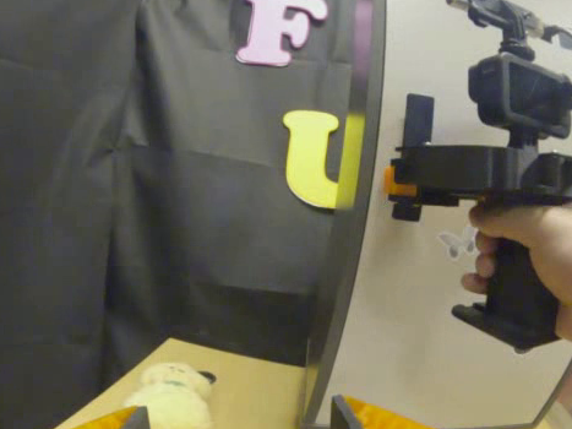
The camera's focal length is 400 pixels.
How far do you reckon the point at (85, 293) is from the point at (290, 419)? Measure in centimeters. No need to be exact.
About 67 centimeters.

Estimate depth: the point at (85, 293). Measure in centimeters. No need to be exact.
About 96 centimeters.

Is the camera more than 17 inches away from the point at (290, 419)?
Yep.

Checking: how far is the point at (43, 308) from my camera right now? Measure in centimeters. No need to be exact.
About 82 centimeters.

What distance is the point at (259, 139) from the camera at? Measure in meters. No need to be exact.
About 1.09 meters.

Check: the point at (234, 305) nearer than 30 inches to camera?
Nope.

